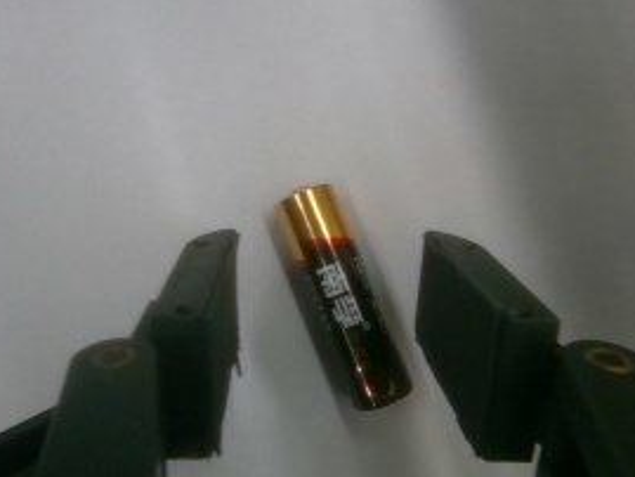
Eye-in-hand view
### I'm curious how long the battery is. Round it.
5 centimetres

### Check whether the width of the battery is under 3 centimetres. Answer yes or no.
Yes

